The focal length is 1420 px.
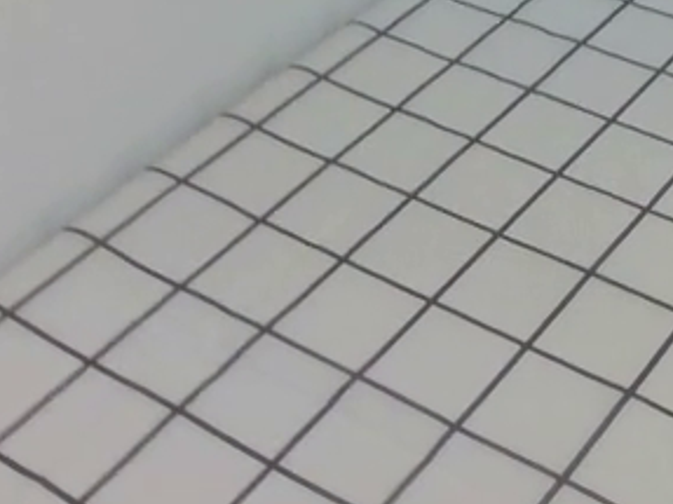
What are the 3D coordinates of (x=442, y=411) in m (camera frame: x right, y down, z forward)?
(0.034, 0.052, 0.462)

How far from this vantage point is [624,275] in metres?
0.515

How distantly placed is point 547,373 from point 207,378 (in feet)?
0.372

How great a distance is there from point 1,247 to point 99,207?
44 millimetres

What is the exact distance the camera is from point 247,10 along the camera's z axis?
0.588m

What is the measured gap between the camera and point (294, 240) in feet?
1.744

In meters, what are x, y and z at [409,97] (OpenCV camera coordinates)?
(0.031, -0.067, 0.607)

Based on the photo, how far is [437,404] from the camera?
46.5 centimetres

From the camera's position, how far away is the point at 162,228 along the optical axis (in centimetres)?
53.7

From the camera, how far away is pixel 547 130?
0.587m

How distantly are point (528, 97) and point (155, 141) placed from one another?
0.528 ft

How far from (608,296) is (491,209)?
63 mm

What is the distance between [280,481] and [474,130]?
0.204 m

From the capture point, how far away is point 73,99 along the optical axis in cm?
52.1

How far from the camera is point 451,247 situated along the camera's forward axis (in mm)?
529

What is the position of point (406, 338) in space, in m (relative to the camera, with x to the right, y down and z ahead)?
(0.024, 0.030, 0.489)

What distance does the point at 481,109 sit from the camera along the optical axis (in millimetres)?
599
